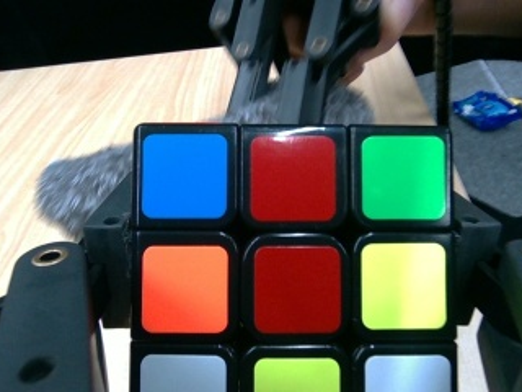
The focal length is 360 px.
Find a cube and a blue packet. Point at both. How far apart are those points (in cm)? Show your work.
Cube: at (294, 252), depth ≈ 6.9 cm
Blue packet: at (490, 108), depth ≈ 125.6 cm
Gap in the image plane ≈ 90.6 cm
Depth gap = 125.6 − 6.9 = 118.7 cm
Straight-line distance = √(gap in the image plane² + depth gap²) = √(90.6² + 118.7²) = 149.3 cm
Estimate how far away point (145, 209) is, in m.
0.069
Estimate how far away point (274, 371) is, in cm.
6.7
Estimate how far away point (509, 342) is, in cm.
6.3
